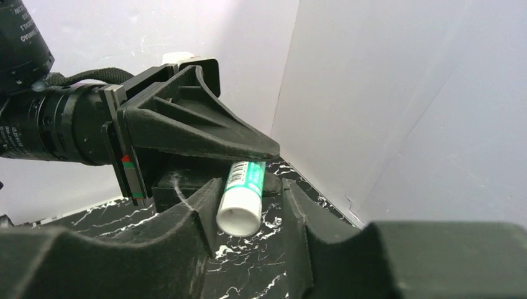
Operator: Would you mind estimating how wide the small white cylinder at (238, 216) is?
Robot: The width across the small white cylinder at (238, 216) works out to 0.7 in.
